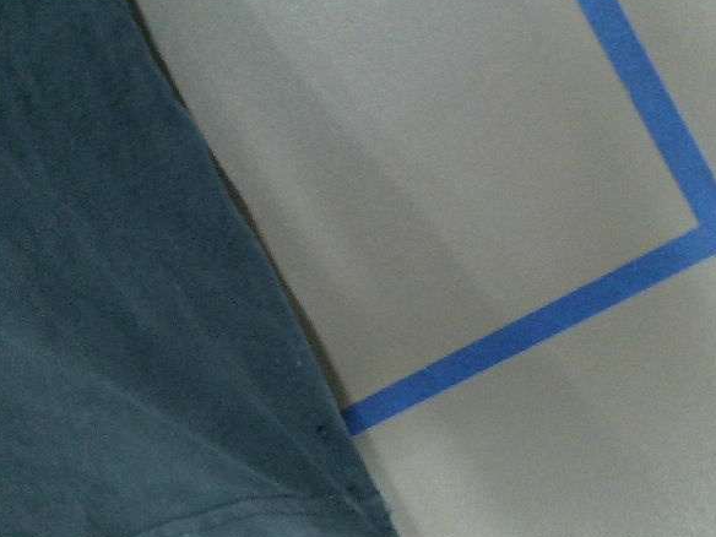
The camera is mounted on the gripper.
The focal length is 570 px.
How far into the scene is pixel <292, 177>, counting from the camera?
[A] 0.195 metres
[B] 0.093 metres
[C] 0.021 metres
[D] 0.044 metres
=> [A]
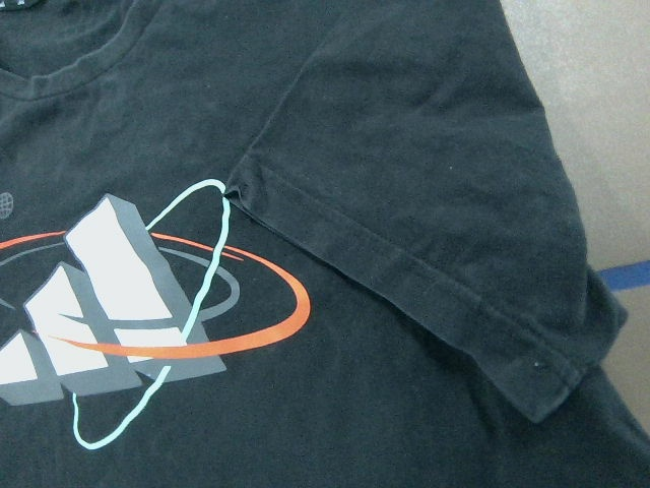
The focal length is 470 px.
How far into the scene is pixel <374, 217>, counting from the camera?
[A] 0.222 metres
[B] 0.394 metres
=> [A]
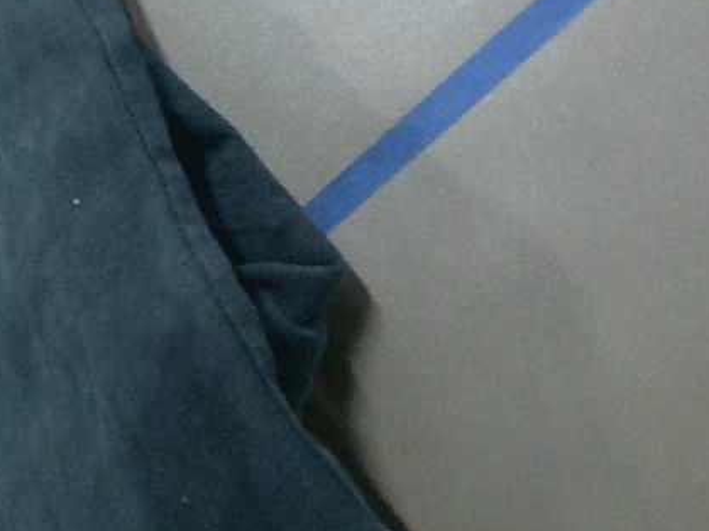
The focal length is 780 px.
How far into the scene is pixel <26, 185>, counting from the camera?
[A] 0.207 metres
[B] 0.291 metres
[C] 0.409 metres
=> [A]
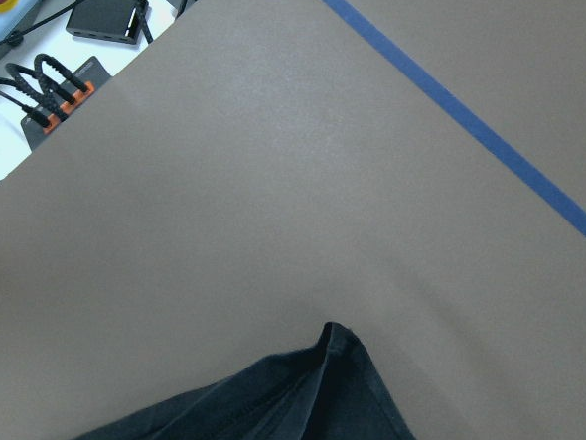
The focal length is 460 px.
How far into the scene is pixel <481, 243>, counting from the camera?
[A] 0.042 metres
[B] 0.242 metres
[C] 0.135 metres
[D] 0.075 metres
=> [B]
